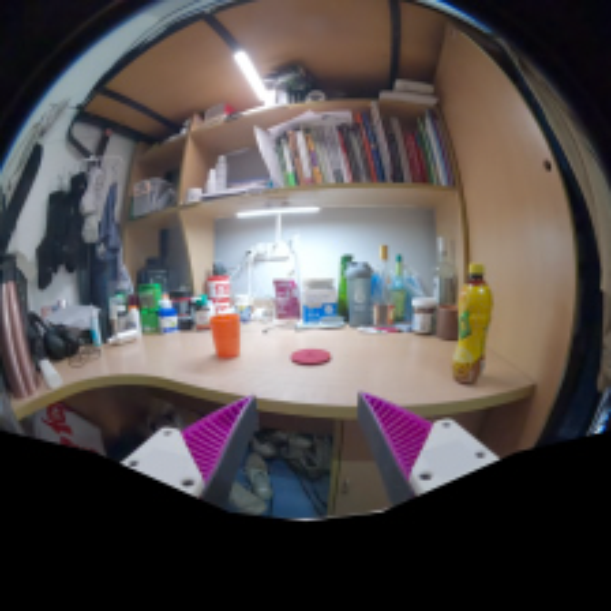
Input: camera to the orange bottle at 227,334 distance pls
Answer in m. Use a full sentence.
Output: The orange bottle at 227,334 has a depth from the camera of 0.521 m.
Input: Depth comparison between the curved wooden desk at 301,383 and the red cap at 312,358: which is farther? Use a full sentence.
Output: Seen from the camera, of the curved wooden desk at 301,383 and the red cap at 312,358 the further one is the red cap.
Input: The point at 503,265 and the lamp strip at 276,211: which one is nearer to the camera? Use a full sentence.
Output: Comparing the point at 503,265 and the lamp strip at 276,211, the smaller distance from the camera belongs to the point at 503,265.
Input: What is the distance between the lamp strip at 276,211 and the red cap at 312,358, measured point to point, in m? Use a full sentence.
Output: The lamp strip at 276,211 and the red cap at 312,358 are 0.539 m apart.
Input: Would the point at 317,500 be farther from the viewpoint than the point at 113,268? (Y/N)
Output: Y
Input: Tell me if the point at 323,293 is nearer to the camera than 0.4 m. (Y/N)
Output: N
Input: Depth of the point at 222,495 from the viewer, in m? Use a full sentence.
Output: Looking through the camera, the point at 222,495 is about 0.067 m away.
